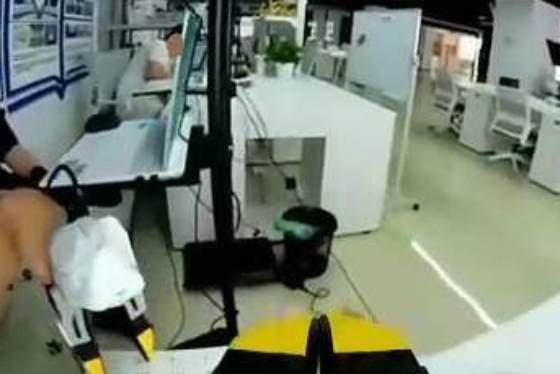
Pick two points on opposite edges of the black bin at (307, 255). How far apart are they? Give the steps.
Physical size ~ 22.3 cm
Edges: (285, 246), (331, 248)
Apparent size = sqrt((331 - 285)**2 + (248 - 246)**2) = 46 px
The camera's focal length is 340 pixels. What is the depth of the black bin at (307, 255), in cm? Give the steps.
Depth = focal length * physical size / apparent size = 340 * 22.3 / 46 = 164.8 cm
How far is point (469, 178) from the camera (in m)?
3.016
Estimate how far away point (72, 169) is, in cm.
49.6
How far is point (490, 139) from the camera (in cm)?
366.0
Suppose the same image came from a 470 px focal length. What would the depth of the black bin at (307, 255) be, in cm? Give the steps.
Depth = focal length * physical size / apparent size = 470 * 22.3 / 46 = 227.8 cm
